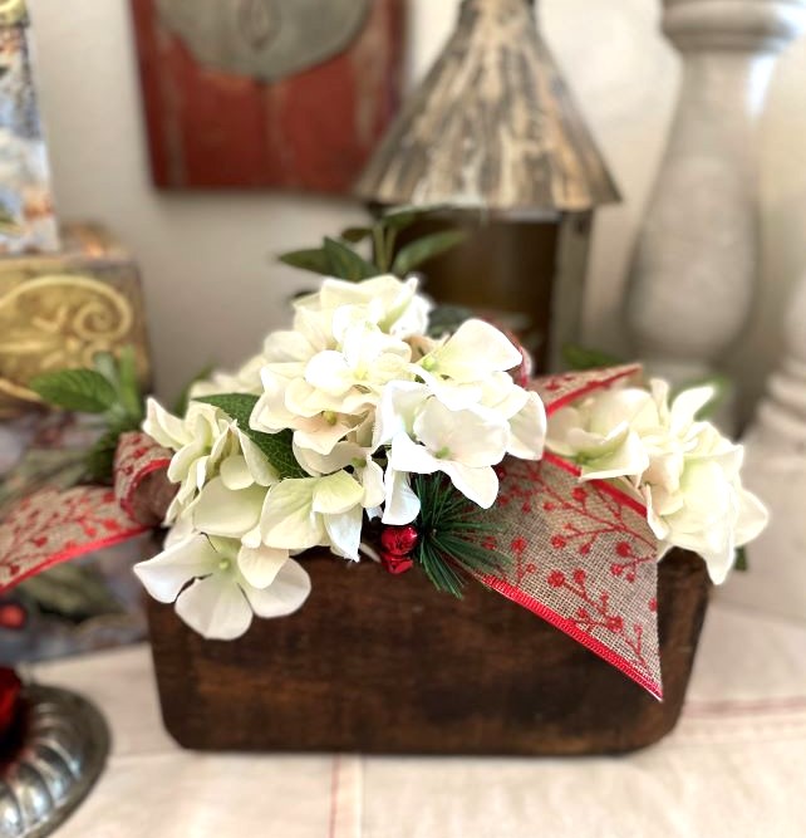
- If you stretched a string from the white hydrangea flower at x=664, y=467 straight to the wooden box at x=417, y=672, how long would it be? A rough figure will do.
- It's about 16 centimetres.
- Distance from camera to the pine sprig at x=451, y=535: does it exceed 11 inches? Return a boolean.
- true
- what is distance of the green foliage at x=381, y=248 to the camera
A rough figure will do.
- 64 centimetres or so.
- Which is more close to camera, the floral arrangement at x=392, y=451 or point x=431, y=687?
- The floral arrangement at x=392, y=451.
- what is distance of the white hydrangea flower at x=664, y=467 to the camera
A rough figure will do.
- Depth: 55 centimetres.
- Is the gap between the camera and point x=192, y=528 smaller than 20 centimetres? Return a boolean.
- false
